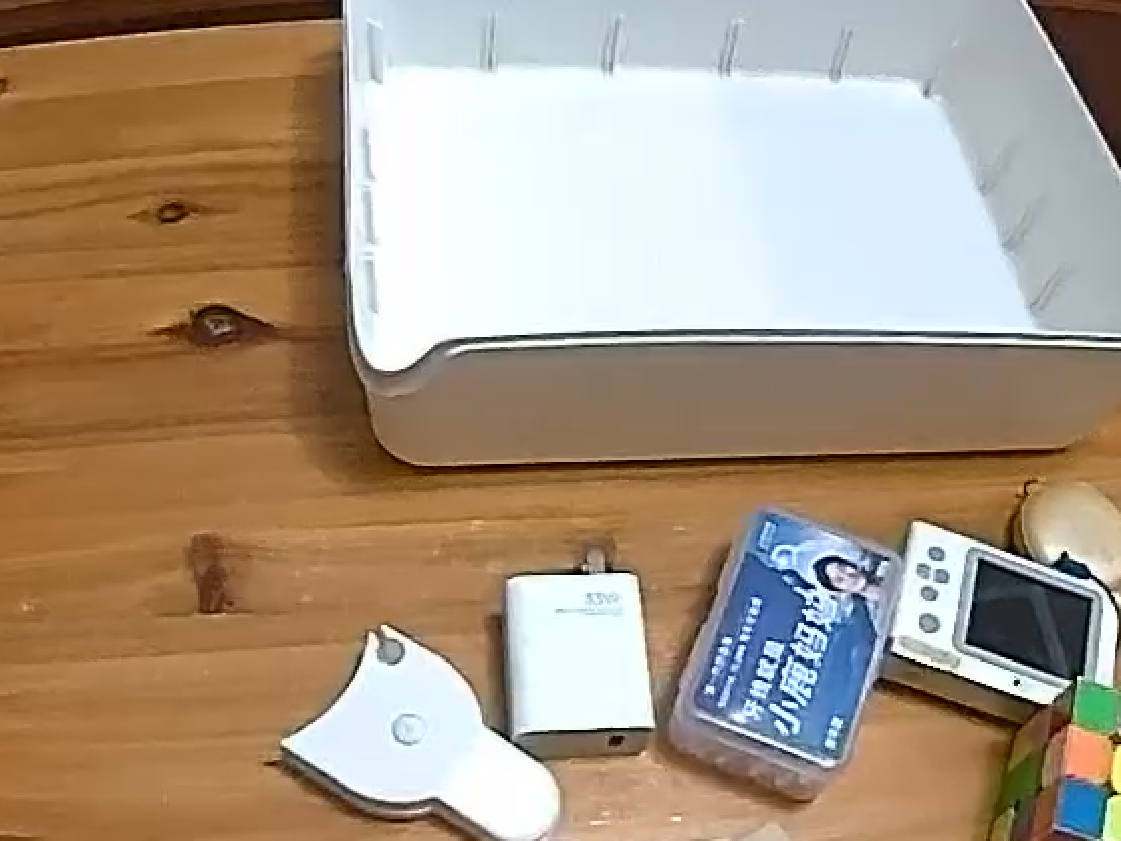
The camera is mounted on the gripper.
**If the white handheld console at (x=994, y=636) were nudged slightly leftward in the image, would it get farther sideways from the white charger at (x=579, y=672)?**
no

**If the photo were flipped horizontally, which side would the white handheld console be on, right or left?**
left

